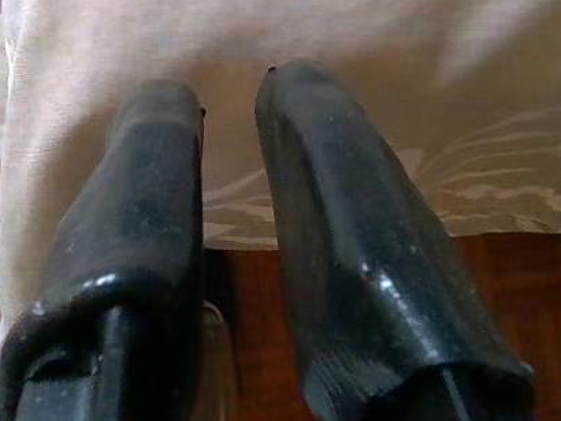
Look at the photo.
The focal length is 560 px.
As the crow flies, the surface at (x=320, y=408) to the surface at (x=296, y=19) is 8.1 cm.
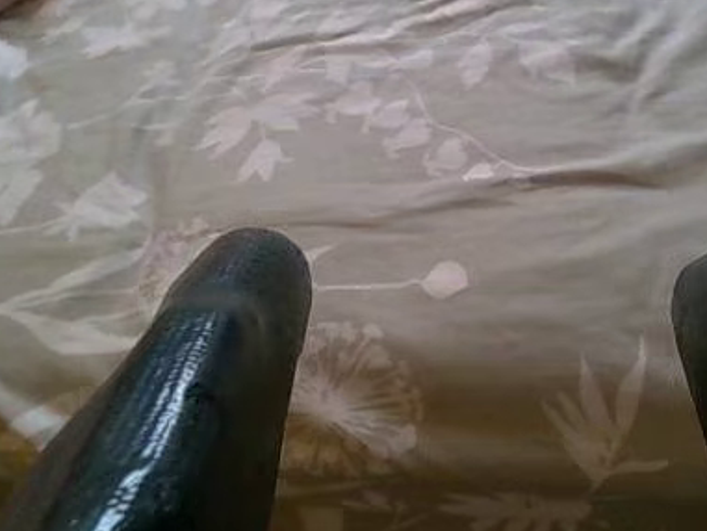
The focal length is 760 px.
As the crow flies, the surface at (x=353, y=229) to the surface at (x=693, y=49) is 20.7 cm.
